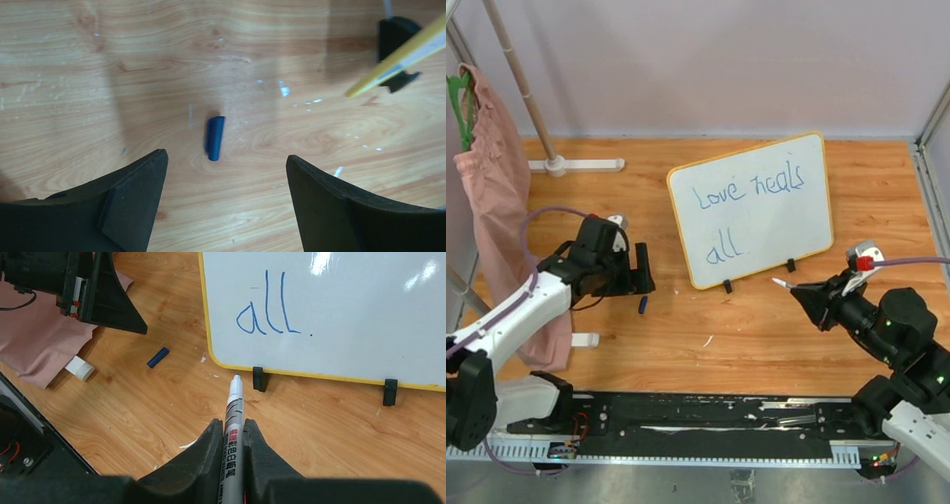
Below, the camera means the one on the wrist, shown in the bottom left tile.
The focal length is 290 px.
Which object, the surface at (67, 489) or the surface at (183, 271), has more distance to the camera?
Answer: the surface at (183, 271)
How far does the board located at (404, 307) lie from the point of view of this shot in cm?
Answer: 28.2 centimetres
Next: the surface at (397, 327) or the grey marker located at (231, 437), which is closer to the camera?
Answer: the grey marker located at (231, 437)
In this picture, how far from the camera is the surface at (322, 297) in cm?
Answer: 31.5 centimetres
